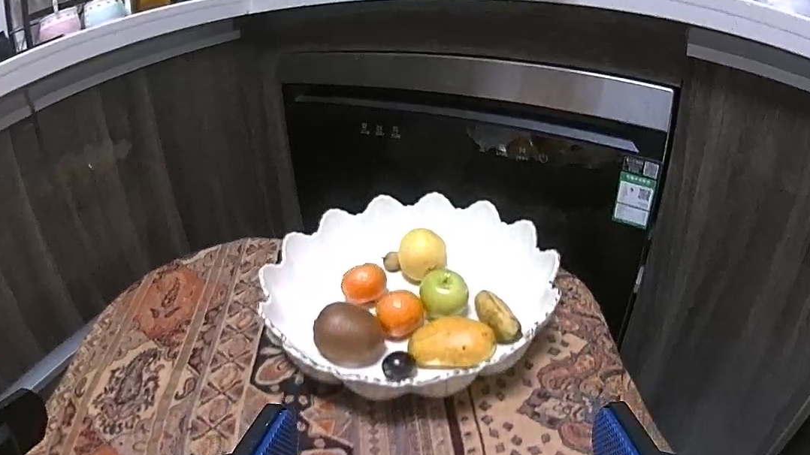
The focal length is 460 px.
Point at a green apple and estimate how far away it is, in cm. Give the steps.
Pixel: (443, 289)
Edge pixels: (419, 292), (468, 292)
Size in pixels = 468 − 419 = 49 px
Actual size ≈ 4.6 cm
Distance from the camera = focal length × actual size ÷ size in pixels = 460 × 4.6 ÷ 49 = 43.2 cm
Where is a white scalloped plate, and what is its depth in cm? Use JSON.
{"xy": [497, 255], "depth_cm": 50.2}
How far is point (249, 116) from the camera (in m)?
0.705
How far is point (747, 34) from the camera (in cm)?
32.6
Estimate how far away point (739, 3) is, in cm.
31.3
